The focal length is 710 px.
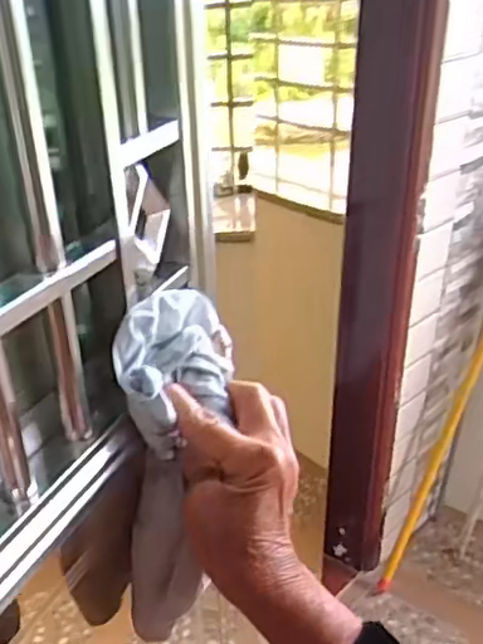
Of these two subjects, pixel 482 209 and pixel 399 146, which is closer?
pixel 399 146

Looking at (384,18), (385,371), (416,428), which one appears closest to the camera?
(384,18)

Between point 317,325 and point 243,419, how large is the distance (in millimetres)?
406

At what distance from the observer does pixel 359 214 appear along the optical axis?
5.219 ft

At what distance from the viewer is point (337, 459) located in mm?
1781

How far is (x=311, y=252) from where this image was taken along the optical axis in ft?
2.555

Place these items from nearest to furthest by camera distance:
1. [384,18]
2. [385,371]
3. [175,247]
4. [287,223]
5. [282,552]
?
[282,552] → [175,247] → [287,223] → [384,18] → [385,371]

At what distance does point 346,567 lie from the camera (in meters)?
1.840

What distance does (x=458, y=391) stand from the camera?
1.905m

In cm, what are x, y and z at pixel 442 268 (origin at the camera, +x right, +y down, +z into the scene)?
(45.1, -10.3, 170.4)

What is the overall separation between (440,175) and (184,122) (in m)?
1.306

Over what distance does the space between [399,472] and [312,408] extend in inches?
43.47

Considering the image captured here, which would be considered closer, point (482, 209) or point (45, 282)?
point (45, 282)

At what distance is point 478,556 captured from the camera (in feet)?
6.262

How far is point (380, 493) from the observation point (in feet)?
5.848

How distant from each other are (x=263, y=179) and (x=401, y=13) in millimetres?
459

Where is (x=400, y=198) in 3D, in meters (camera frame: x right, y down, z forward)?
(0.311, -0.226, 1.515)

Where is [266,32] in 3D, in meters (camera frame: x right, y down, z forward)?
(0.031, -0.382, 1.107)

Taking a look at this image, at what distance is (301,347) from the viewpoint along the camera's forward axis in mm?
817

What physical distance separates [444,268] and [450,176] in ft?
0.638

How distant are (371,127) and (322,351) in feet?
2.663

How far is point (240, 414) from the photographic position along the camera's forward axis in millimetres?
405
